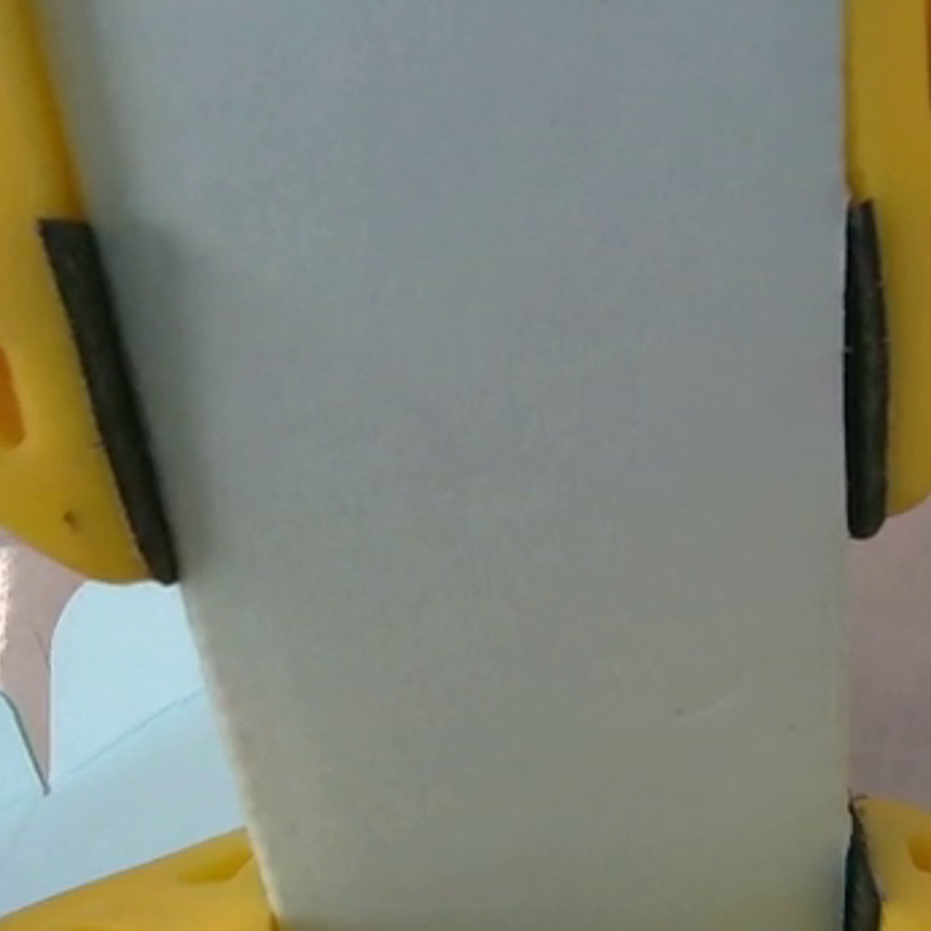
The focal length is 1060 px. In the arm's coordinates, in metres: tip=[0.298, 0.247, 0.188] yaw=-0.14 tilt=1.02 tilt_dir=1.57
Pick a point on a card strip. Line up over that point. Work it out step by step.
Card strip: at (474, 364)
Going straight down, the gripper lands at: (585, 873)
Error right in the image ≈ 0.006 m (measured parallel to the ground, though from here the point appears left of the landing spot)
Error up in the image ≈ 0.017 m
Image right, in the arm's axes = (cos(yaw), sin(yaw)) = (cos(-0.14), sin(-0.14)) = (0.990, -0.140)
Image up, in the arm's axes = (-sin(yaw), cos(yaw)) = (0.140, 0.990)
Move = error right × image right + error up × image up = 0.006 × (0.990, -0.140) + 0.017 × (0.140, 0.990) = (0.008, 0.016) m
Goal = tip + move = (0.298, 0.247) + (0.008, 0.016) = (0.306, 0.263) m
Length of the move = √(0.008² + 0.016²) = 0.018 m
Lined up already (within 0.02 m)? 0.018 < 0.02, so yes
